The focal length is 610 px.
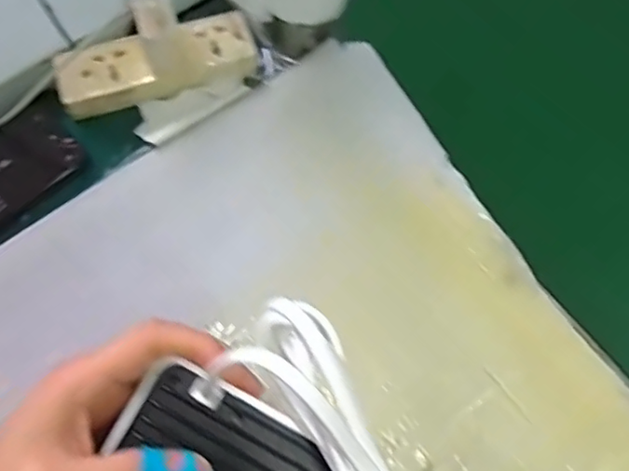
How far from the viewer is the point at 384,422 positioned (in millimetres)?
462

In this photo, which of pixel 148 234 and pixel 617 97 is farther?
pixel 617 97

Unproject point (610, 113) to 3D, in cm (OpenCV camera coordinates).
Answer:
(35.6, -14.9, 77.9)

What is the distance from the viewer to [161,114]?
1.706 ft

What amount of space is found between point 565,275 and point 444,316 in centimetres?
34.4

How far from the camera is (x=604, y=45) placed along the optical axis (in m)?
0.763

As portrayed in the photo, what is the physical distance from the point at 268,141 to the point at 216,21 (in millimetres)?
115

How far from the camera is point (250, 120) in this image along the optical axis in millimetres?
527

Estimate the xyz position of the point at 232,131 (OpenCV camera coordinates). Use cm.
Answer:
(-7.2, -9.0, 52.3)

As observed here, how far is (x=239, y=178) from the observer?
52.4cm

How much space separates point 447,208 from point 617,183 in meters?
0.369

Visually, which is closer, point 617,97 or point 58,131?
point 58,131

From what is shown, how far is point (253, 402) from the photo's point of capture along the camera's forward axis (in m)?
0.259

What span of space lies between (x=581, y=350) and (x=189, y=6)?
446 mm

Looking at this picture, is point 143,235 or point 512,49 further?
point 512,49

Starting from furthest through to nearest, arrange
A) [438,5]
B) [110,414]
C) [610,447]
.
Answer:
1. [438,5]
2. [610,447]
3. [110,414]

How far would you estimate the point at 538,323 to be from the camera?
1.618 ft

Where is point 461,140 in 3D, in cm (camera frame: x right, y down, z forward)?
(18.2, -12.1, 79.0)

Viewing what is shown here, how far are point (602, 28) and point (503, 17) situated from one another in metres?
0.116

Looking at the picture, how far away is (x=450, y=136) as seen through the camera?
0.788 m

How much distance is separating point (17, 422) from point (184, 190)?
302 millimetres

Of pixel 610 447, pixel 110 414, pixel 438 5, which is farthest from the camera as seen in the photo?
pixel 438 5

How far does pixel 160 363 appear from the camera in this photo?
25.7 centimetres
